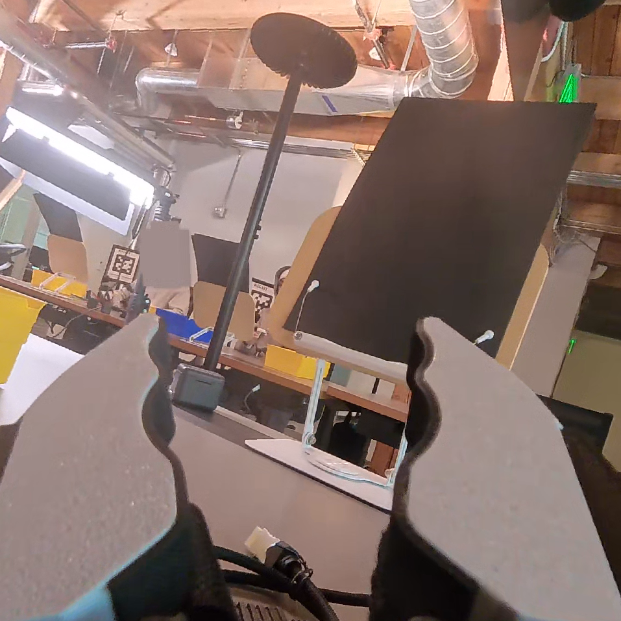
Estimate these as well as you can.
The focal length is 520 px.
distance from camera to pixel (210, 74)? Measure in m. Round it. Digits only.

4.40

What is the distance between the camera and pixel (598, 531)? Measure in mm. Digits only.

72

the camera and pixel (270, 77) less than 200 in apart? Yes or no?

yes

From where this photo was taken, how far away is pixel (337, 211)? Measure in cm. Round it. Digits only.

81

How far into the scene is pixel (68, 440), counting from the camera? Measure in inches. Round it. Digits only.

3

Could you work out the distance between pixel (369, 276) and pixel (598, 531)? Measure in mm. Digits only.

668

